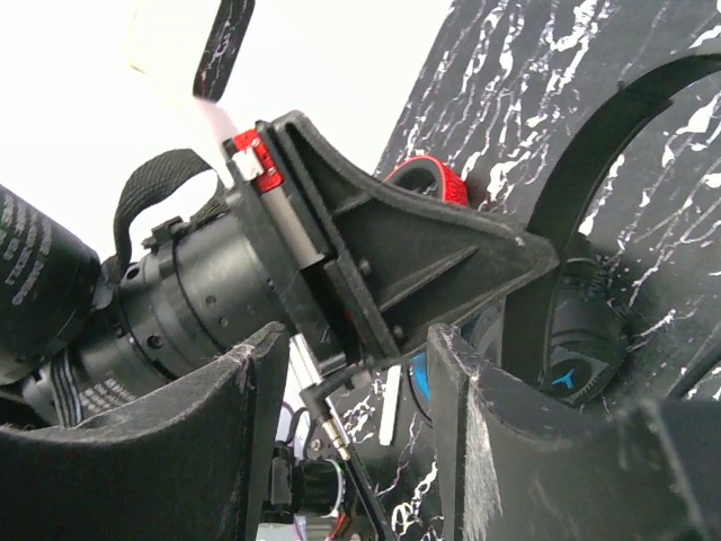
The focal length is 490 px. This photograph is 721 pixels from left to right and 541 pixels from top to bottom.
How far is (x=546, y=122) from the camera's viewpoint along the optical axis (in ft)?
1.48

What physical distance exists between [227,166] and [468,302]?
104 millimetres

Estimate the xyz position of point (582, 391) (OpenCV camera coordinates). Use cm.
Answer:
(14.8, 8.0, 31.7)

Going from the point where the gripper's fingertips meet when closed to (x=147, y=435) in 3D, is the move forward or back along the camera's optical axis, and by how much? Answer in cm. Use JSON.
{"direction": "back", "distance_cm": 8.7}

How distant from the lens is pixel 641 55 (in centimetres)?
38.1

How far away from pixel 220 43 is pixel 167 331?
0.10m

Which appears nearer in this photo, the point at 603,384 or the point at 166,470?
the point at 166,470

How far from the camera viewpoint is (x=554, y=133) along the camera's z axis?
1.441ft

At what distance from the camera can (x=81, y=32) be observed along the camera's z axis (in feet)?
1.83

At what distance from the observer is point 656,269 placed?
1.078ft

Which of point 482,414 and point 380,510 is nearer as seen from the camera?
point 482,414

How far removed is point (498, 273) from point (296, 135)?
9.4cm

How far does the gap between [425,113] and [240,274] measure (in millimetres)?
528

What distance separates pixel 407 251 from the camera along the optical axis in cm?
18.7

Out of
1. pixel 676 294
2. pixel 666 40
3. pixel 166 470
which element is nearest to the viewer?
pixel 166 470

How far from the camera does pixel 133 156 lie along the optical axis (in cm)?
63.0

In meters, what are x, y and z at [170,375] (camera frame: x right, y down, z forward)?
(-0.072, 0.040, 0.187)

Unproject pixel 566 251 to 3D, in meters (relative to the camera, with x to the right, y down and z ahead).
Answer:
(0.087, -0.008, 0.202)

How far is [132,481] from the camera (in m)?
0.05

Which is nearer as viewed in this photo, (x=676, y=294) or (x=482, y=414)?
(x=482, y=414)

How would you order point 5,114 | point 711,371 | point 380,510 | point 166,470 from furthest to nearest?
point 5,114 > point 380,510 > point 711,371 > point 166,470

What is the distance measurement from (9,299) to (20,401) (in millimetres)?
70

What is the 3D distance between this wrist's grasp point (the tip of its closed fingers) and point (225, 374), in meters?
0.06

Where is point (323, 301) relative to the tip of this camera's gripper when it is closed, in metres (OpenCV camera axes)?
(-0.011, -0.008, 0.028)

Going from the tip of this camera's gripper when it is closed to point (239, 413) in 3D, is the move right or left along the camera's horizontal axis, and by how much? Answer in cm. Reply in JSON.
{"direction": "left", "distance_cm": 2.2}

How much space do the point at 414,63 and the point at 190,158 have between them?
0.60 metres

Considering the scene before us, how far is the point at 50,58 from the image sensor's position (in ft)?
1.83
